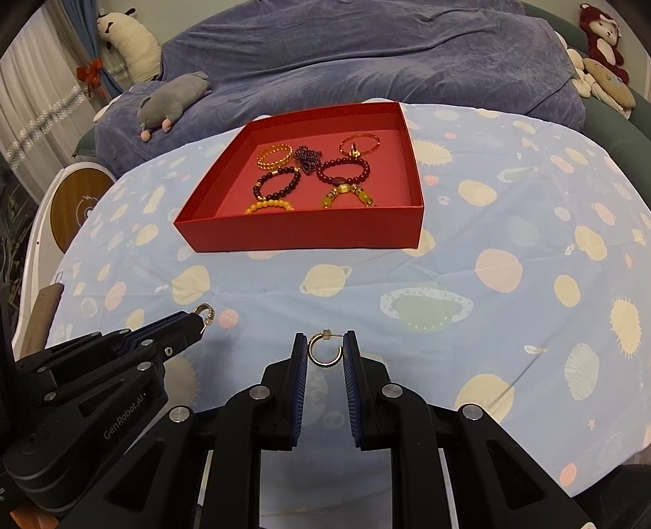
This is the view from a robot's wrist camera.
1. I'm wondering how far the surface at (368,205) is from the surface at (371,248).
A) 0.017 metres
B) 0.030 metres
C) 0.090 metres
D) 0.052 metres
D
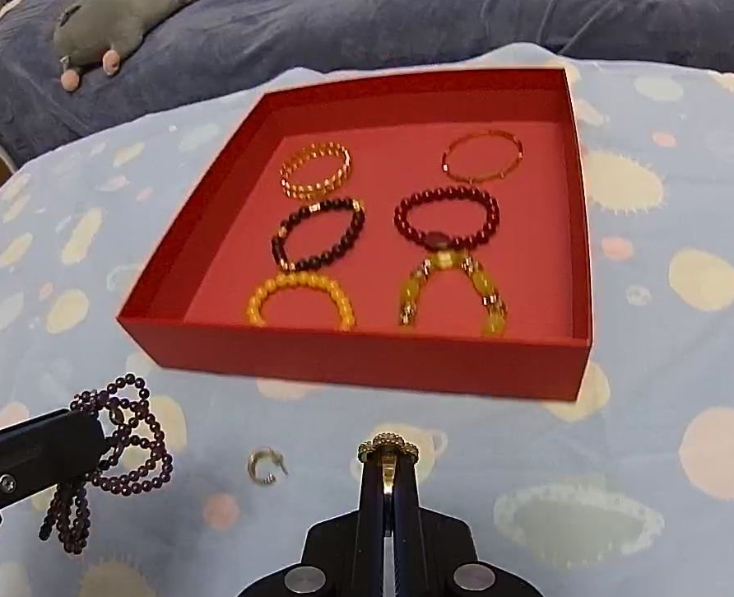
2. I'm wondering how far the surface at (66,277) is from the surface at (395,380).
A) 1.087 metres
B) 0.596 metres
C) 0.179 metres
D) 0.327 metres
D
